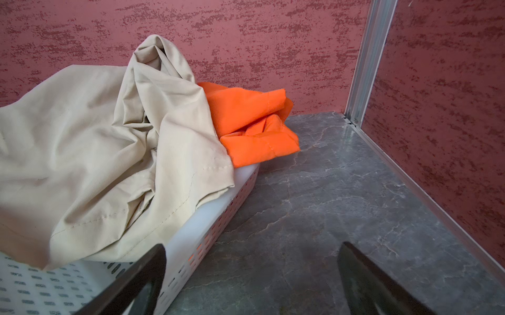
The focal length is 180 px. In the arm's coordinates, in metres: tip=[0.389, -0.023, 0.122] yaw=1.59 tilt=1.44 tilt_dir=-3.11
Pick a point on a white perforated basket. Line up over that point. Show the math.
White perforated basket: pixel (62, 289)
Going straight down, the gripper lands: below the image
Offset right in the image ≈ -0.186 m
Offset up in the image ≈ 0.023 m
Image right, in the arm's axes = (cos(yaw), sin(yaw)) = (cos(1.59), sin(1.59)) = (-0.019, 1.000)
Image up, in the arm's axes = (-sin(yaw), cos(yaw)) = (-1.000, -0.019)
Move = offset right · image right + offset up · image up = -0.186 · (-0.019, 1.000) + 0.023 · (-1.000, -0.019) = (-0.019, -0.186) m
Goal = tip + move = (0.389, -0.023) + (-0.019, -0.186) = (0.370, -0.209) m
Distance to move = √((-0.019)² + (-0.186)²) = 0.187 m
Lined up before the move (within 0.02 m)? 0.187 ≥ 0.02, so no
